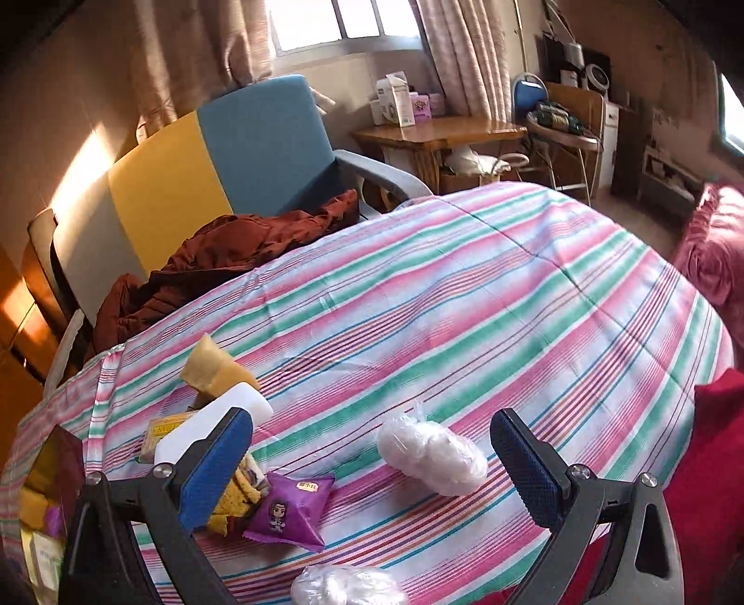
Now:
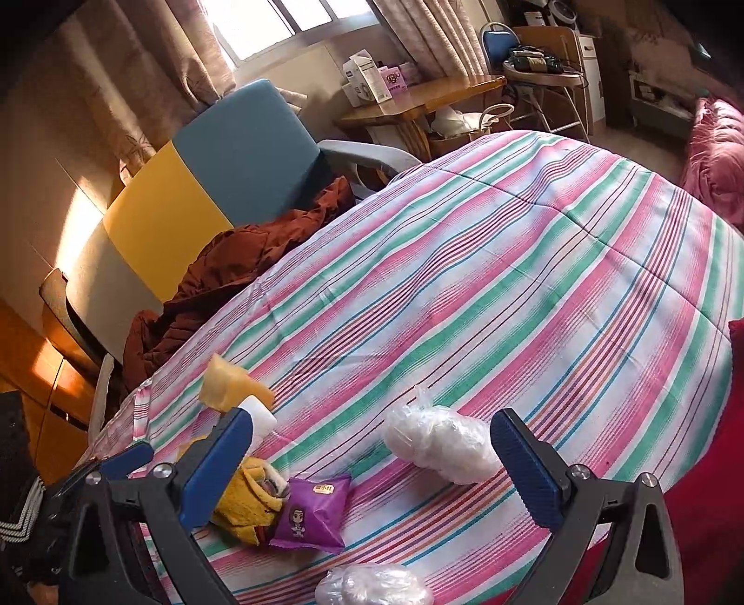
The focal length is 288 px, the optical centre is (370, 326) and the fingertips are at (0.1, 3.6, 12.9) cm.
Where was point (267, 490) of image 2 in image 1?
[249, 480]
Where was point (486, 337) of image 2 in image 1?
[477, 367]
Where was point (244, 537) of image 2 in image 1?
[213, 526]
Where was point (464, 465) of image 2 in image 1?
[452, 477]
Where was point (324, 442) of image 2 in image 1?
[308, 442]
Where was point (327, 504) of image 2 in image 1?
[310, 502]
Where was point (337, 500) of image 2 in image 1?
[319, 499]
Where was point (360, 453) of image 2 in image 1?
[345, 456]
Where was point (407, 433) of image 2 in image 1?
[404, 441]
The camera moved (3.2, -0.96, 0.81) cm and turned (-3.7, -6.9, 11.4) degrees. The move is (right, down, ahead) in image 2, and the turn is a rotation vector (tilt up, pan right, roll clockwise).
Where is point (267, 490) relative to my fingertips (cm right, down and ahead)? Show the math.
Same point in image 1: (249, 480)
Lens distortion: too large to triangulate
Estimated depth ≈ 17.5 cm
Right of the camera ≈ -7.5 cm
Down from the camera ≈ 12.0 cm
Offset = (right, down, depth) − fingertips = (-7.5, 12.0, 17.5) − (0.1, 3.6, 12.9) = (-7.6, 8.4, 4.6) cm
Is that point where the fingertips would close? no
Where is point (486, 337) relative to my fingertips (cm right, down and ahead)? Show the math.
Same point in image 1: (477, 367)
Lens distortion: small
Corrected for the turn = (477, 367) rotated by (3.7, 6.9, -11.4) degrees = (522, 323)
Disparity in x = 522 − 486 = 36 px
Pixels from centre = 522 − 370 = 152 px
Depth = (focal length × move right − pixels from centre × move ahead) / disparity = (288 × 3.2 − 152 × 0.81) / 36 = (921.6 − 123.12) / 36 = 798.48 / 36 = 22.2 cm
Right of the camera ≈ 9.5 cm
Down from the camera ≈ 0.9 cm
Offset = (right, down, depth) − fingertips = (9.5, 0.9, 22.2) − (0.1, 3.6, 12.9) = (9.4, -2.7, 9.3) cm
Is that point where the fingertips would close? no
